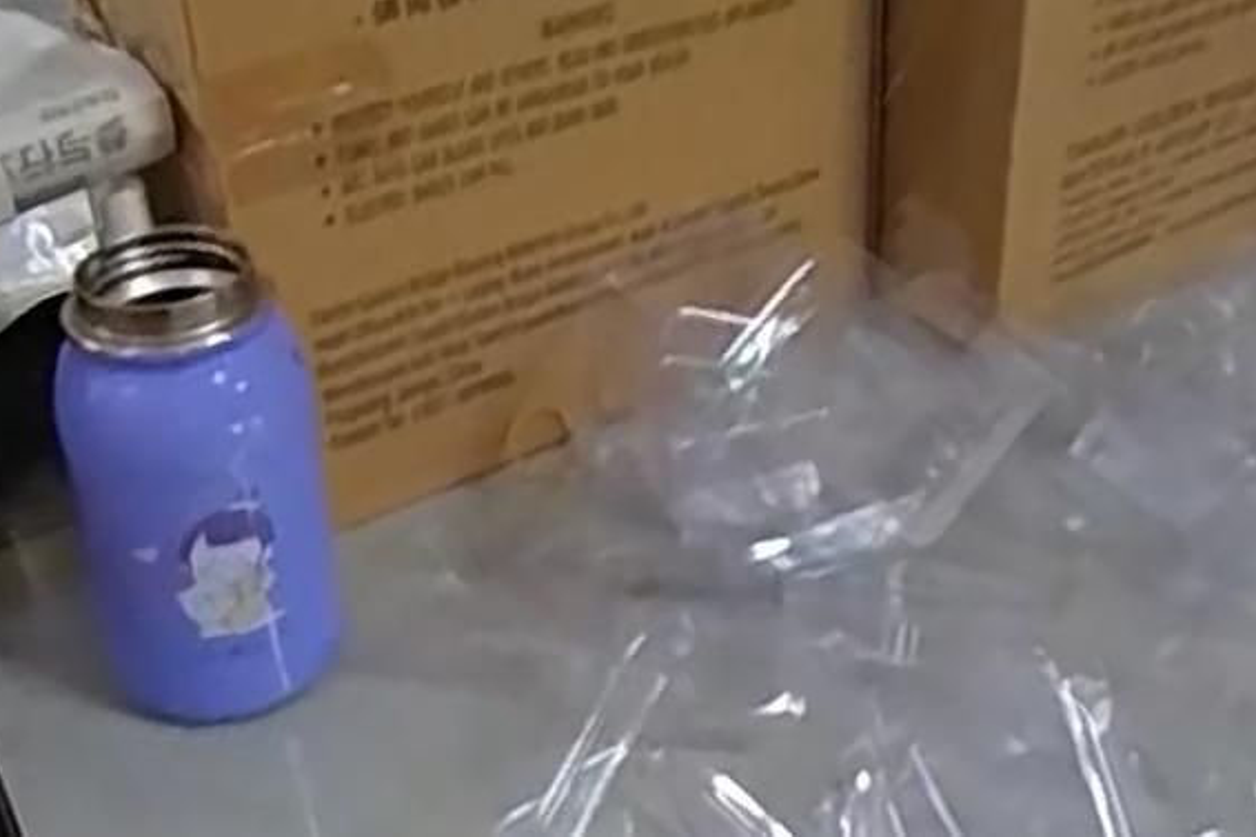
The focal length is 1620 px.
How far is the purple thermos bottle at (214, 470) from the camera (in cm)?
48.1
